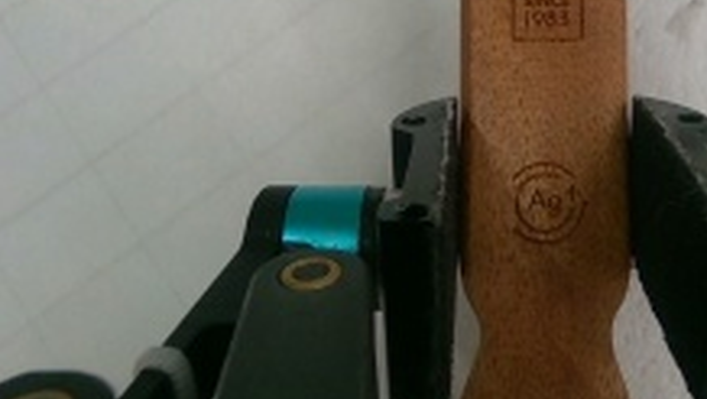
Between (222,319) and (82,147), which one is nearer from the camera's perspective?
(222,319)

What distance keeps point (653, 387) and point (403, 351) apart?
68 millimetres

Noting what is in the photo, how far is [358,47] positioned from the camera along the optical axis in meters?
0.143

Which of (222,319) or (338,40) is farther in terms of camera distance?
(338,40)

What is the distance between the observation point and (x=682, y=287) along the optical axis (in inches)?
2.94

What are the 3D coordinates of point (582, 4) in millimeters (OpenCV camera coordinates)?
(28, -24, 82)

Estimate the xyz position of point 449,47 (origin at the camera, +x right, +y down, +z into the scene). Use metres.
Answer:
(0.019, -0.031, 0.140)

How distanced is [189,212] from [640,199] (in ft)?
0.287

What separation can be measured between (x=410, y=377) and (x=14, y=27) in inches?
4.81

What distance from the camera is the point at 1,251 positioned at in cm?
14.7

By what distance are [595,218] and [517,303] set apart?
0.56 inches

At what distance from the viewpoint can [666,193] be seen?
3.07 inches

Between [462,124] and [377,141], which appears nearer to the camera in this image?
[462,124]

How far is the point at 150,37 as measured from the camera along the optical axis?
0.495 feet

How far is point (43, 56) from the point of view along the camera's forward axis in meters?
0.154

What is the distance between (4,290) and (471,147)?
3.92 inches

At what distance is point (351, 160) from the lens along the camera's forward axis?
139 millimetres

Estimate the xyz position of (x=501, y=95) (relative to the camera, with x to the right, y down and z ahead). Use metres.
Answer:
(0.018, -0.013, 0.085)

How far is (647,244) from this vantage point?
85 mm

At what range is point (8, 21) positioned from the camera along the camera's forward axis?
0.157m

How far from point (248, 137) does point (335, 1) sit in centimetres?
3.3
